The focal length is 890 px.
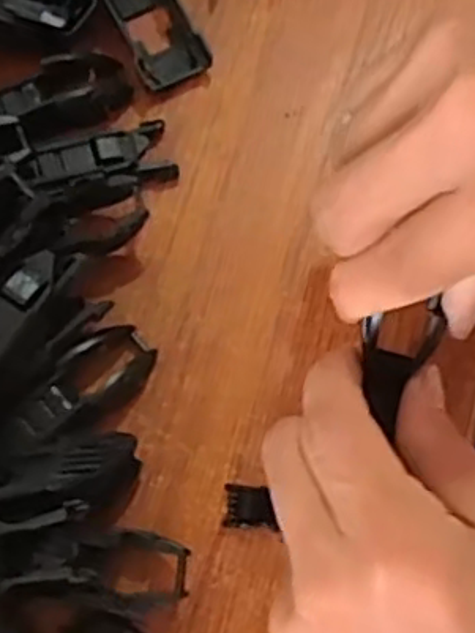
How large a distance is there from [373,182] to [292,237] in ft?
0.280

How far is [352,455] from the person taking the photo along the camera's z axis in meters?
0.200

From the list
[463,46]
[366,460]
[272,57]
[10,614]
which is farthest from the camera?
[272,57]

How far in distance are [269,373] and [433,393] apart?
0.169 feet

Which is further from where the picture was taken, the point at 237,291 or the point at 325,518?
the point at 237,291

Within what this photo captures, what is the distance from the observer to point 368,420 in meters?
0.210

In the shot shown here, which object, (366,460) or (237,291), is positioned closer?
(366,460)

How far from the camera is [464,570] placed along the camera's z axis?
18.1 centimetres

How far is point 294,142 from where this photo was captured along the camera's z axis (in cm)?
28.2

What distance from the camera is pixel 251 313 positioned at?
0.266 metres

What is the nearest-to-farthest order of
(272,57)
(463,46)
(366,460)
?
1. (463,46)
2. (366,460)
3. (272,57)

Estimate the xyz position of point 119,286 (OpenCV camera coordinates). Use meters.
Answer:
(-0.036, -0.009, 0.270)

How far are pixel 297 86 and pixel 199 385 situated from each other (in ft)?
0.340

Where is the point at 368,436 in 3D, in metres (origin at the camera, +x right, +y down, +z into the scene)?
(0.031, 0.028, 0.206)

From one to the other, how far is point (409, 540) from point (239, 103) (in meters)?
0.160

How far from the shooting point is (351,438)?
0.670ft

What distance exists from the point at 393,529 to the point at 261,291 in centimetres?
10.4

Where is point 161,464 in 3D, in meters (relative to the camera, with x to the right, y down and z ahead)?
(-0.021, 0.042, 0.255)

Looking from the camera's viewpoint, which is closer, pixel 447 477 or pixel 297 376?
pixel 447 477

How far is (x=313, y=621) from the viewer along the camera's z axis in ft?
0.633

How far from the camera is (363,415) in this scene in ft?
0.693

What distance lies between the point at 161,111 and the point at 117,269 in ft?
0.183

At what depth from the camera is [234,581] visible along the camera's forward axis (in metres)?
0.245
